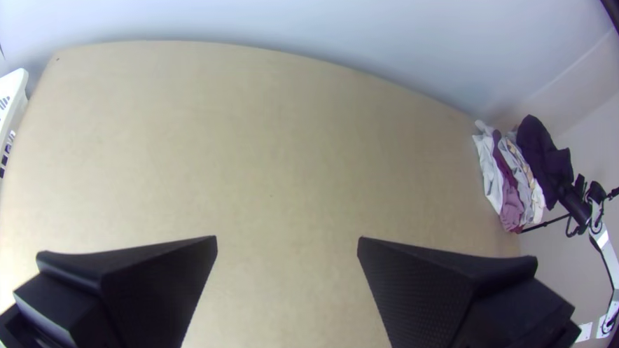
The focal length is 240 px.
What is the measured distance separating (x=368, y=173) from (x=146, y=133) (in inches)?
12.00

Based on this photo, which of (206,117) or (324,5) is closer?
(206,117)

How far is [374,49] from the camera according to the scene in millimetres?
514

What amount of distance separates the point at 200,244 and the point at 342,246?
9.05 inches

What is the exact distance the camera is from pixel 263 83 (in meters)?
0.33

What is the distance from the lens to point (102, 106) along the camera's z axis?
221 mm

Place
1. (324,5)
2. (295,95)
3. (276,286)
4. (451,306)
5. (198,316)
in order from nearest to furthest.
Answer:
1. (451,306)
2. (198,316)
3. (276,286)
4. (295,95)
5. (324,5)

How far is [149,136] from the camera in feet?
0.78

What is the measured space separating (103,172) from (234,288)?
19.9 centimetres

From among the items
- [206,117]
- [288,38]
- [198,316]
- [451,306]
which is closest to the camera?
[451,306]

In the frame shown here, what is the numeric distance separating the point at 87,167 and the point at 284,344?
0.998 feet

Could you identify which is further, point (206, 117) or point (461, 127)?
point (461, 127)

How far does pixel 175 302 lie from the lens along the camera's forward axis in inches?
2.50

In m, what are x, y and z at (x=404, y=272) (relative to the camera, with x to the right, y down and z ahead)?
(0.033, 0.033, 0.073)

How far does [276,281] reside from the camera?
241 mm

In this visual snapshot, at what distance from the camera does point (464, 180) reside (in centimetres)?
47.2

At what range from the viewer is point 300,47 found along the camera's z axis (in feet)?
1.61

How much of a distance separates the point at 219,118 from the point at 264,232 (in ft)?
0.49

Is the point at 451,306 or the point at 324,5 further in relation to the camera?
the point at 324,5

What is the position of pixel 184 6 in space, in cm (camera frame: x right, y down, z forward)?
(-22.9, -32.8, 33.6)

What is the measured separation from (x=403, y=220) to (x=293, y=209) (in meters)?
0.18

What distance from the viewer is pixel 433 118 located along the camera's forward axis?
499mm

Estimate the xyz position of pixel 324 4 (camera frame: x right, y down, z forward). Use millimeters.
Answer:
(38, -335, 393)
